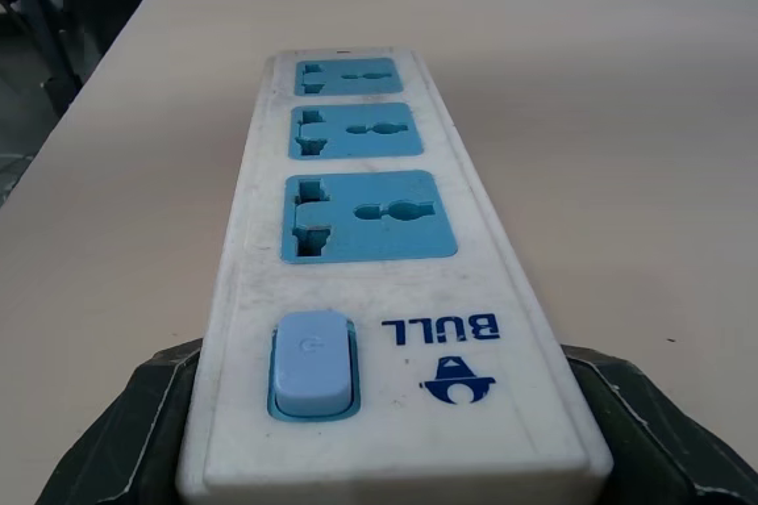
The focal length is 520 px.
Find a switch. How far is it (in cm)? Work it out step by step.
Pixel: (312, 359)
Edges: (273, 364), (350, 364)
Size in the image = 350 - 273 = 77 px
Physical size ~ 1.0 cm
Depth = focal length * physical size / size in the image = 520 * 1.0 / 77 = 6.8 cm
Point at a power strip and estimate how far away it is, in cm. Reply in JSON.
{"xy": [391, 418], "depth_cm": 6.6}
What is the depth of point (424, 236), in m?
0.095
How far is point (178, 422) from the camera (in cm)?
6.9
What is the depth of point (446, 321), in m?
0.078
